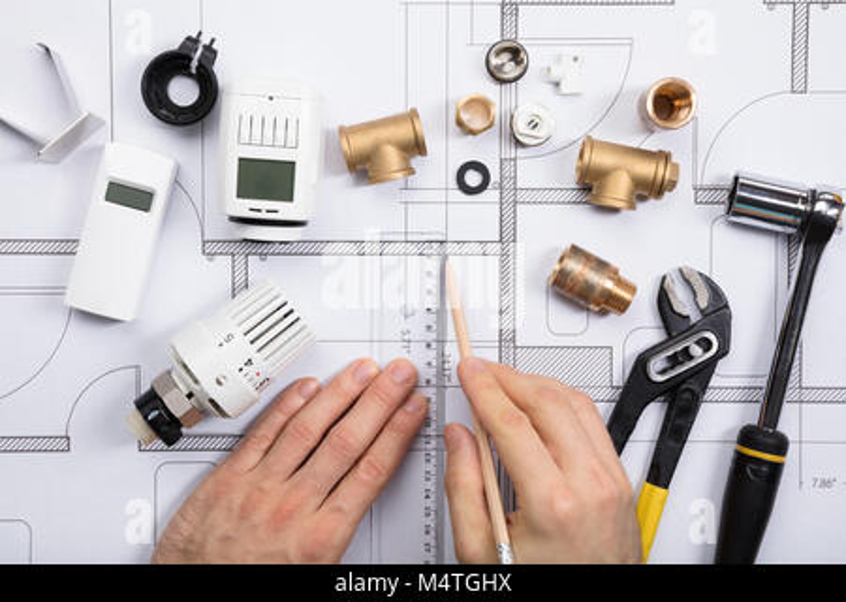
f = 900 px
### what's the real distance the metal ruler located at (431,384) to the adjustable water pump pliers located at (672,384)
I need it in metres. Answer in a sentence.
A straight line from the metal ruler located at (431,384) to the adjustable water pump pliers located at (672,384) would be 0.152m long.

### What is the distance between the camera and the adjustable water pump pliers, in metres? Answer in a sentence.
In this image, the depth of the adjustable water pump pliers is roughly 0.568m.

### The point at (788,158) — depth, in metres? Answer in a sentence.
The z-distance from the camera to the point at (788,158) is 0.585m.

